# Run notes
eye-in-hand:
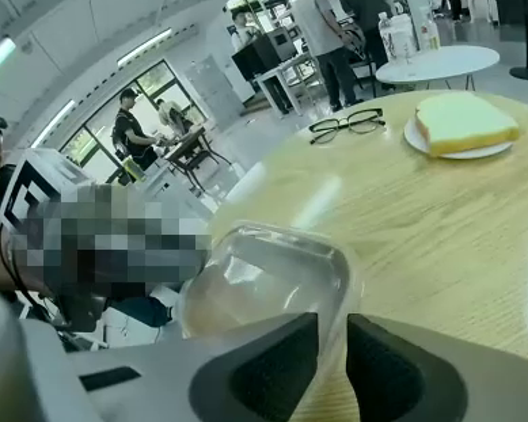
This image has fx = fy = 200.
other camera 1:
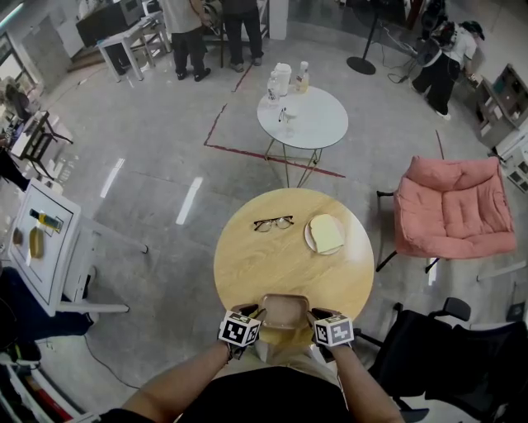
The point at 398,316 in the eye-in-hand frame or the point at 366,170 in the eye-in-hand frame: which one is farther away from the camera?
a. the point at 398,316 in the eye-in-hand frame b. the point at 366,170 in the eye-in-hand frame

b. the point at 366,170 in the eye-in-hand frame

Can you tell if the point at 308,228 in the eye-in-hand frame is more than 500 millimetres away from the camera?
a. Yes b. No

b. No

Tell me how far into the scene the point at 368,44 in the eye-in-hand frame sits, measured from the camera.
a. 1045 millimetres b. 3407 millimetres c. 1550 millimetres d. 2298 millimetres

c. 1550 millimetres

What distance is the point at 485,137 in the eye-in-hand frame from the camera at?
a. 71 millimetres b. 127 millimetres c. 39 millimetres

b. 127 millimetres

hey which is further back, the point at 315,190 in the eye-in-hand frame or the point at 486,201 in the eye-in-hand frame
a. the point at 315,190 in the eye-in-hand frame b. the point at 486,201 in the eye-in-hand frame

a. the point at 315,190 in the eye-in-hand frame

